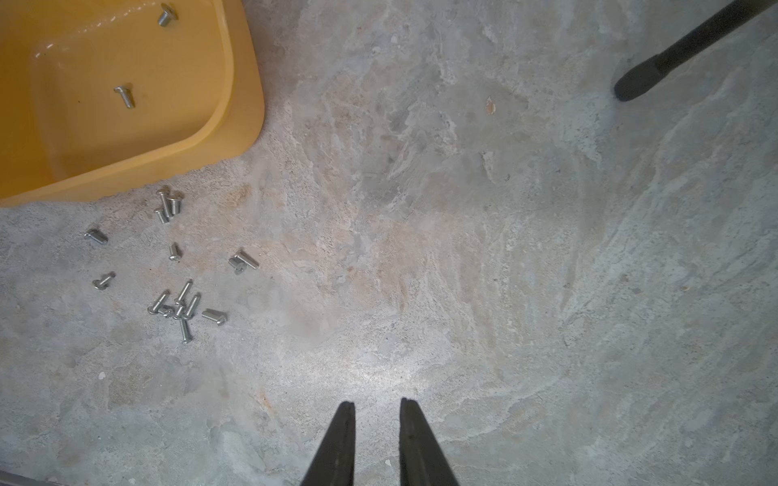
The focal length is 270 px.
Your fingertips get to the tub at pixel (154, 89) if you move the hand 20.5 centimetres left, 10.5 centimetres up and 22.1 centimetres forward.
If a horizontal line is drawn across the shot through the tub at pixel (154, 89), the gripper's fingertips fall below it.
